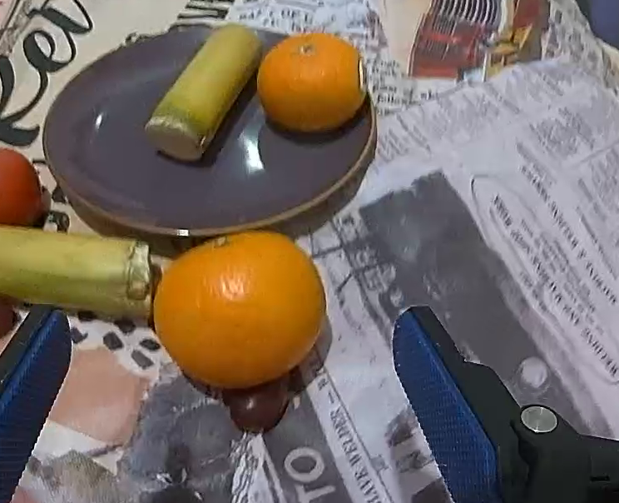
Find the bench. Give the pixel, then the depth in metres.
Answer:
[536,167], 0.274 metres

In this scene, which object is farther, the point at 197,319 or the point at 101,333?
the point at 101,333

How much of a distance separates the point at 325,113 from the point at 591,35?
0.308 metres

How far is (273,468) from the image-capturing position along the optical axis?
0.618 ft

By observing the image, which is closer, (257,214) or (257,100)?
(257,214)

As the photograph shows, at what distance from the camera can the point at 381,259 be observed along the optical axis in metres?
0.247

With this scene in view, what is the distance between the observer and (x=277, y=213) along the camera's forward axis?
24.0cm

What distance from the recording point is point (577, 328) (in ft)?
0.720

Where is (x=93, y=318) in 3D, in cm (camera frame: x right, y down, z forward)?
(-9.7, 3.3, 22.0)

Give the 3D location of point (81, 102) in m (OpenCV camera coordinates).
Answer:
(-0.142, -0.092, 0.291)

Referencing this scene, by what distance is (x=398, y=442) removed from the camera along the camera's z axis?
194mm

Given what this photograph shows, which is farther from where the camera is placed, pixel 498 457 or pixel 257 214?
pixel 257 214

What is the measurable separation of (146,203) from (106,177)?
1.27 inches

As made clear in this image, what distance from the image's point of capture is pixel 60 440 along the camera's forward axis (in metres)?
0.182

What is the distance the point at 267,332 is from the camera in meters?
0.178

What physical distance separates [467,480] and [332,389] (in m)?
0.133

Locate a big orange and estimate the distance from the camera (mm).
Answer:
[240,306], 176 mm

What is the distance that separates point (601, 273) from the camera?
23.9 centimetres

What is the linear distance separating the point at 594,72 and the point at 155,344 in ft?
1.163
